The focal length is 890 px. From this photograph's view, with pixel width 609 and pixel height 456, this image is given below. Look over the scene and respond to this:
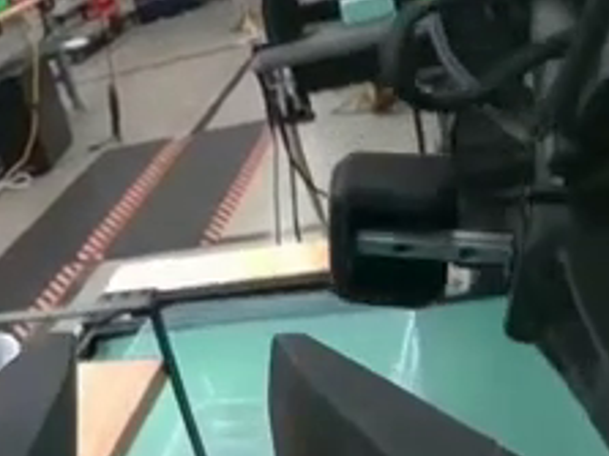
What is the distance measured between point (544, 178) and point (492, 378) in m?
0.378

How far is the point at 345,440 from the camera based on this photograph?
0.274 ft

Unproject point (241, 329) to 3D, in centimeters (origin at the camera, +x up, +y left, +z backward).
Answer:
(-8.9, 5.8, -79.3)

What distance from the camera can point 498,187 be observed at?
0.313 meters

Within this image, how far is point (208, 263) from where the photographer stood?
0.918 m

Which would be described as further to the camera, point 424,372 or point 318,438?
point 424,372

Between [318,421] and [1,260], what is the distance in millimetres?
3541

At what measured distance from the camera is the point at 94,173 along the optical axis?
4.151 meters

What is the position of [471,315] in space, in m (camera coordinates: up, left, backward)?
(-0.068, -0.124, -0.737)

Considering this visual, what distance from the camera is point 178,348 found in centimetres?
78.0

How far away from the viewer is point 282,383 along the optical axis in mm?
100

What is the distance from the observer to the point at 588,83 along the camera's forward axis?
0.275 metres

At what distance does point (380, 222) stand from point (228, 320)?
52.0 centimetres

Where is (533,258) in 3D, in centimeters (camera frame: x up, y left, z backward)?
(-0.9, -6.7, -29.3)

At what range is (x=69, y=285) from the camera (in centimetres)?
303.1

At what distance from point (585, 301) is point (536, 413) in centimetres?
34.4

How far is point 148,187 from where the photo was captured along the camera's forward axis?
12.396 ft

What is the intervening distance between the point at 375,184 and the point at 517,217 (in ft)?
0.147

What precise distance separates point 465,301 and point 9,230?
325.3 centimetres
